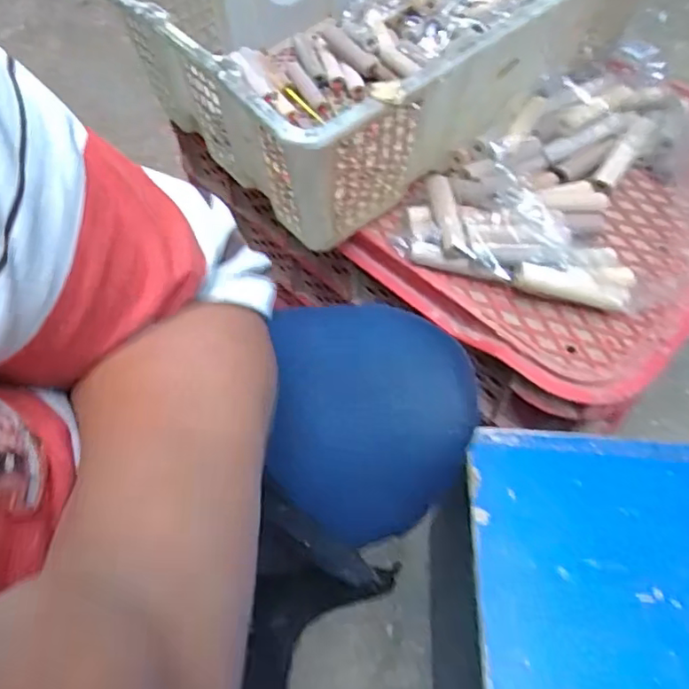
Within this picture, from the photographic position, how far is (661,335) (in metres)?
0.498

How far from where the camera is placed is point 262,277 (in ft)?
0.807

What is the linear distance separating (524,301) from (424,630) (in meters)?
0.373

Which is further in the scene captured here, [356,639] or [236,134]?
[356,639]

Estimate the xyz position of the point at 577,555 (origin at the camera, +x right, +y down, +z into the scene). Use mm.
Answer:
(144, 129, 429)

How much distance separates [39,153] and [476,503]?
1.219 ft

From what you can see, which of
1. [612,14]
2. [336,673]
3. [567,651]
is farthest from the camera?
[336,673]

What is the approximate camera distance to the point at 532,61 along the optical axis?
1.693ft

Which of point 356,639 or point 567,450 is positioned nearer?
point 567,450

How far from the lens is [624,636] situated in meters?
0.407

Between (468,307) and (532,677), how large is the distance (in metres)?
0.249

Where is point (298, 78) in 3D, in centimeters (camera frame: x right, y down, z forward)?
(-5.3, -30.5, 62.6)

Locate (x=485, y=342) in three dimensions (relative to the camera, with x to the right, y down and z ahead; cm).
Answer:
(11.0, -0.7, 50.3)

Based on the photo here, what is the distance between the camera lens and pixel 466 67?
1.457 feet

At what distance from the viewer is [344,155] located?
0.440 meters

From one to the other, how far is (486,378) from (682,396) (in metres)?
0.390

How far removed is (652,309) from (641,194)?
0.131 meters

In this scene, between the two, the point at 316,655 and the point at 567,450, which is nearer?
the point at 567,450

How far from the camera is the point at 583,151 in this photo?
564 millimetres

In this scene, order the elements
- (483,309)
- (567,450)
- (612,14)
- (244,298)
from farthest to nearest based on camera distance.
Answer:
1. (612,14)
2. (483,309)
3. (567,450)
4. (244,298)

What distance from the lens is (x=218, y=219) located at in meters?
0.240

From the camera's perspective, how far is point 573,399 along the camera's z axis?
0.483 meters

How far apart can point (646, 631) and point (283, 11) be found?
2.224 feet
